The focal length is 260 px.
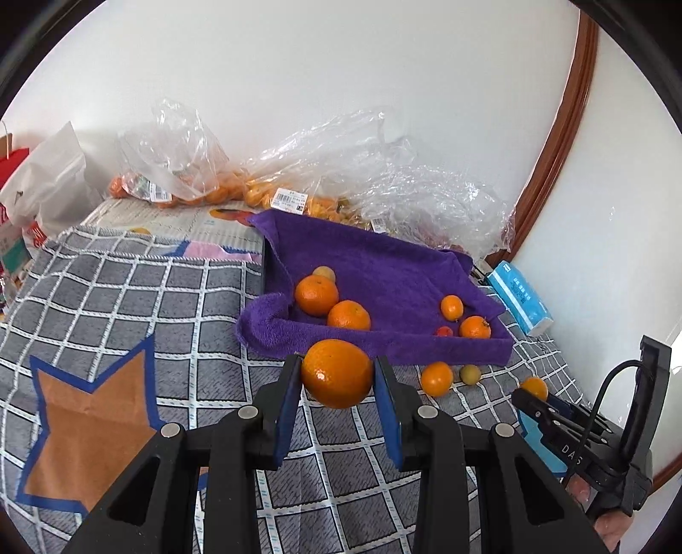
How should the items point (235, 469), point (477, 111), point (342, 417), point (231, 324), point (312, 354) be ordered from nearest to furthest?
point (235, 469)
point (312, 354)
point (342, 417)
point (231, 324)
point (477, 111)

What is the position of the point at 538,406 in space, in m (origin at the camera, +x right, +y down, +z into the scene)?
(0.173, 0.094, 0.161)

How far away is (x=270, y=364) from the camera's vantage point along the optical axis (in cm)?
20.1

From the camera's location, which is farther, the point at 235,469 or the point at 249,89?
the point at 249,89

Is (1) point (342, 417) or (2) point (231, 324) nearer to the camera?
(1) point (342, 417)

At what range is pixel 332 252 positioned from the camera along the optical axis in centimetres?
36.3

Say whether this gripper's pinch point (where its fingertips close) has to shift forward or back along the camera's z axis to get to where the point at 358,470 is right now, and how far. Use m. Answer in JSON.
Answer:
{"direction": "forward", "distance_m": 0.022}

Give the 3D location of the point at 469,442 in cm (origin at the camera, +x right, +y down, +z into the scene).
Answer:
(4.1, 4.5, 6.5)

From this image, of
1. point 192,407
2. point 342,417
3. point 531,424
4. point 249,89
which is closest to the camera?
point 192,407

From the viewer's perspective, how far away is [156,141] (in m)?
0.206

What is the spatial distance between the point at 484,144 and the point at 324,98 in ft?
1.296

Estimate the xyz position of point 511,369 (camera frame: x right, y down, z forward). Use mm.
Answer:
(251, 104, 306)

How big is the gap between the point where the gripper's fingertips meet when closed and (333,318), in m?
0.102

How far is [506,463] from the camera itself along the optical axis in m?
0.050

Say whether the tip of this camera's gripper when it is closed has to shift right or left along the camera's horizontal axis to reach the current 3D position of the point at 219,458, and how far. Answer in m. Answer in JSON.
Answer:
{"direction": "left", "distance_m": 0.031}

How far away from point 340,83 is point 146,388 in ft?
1.710

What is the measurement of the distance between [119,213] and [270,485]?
38.2 cm

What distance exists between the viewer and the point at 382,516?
12.6 centimetres

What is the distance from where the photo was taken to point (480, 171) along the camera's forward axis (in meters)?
0.531

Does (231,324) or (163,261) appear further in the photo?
(163,261)

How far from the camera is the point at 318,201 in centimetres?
40.4

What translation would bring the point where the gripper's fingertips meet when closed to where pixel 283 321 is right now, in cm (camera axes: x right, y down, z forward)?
(-3.9, -1.7, 6.0)

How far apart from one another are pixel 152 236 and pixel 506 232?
692 millimetres

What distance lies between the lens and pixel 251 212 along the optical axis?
1.266 feet

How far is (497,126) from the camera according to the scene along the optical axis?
0.450 metres

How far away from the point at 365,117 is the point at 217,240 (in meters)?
0.289

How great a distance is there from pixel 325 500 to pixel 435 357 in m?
0.179
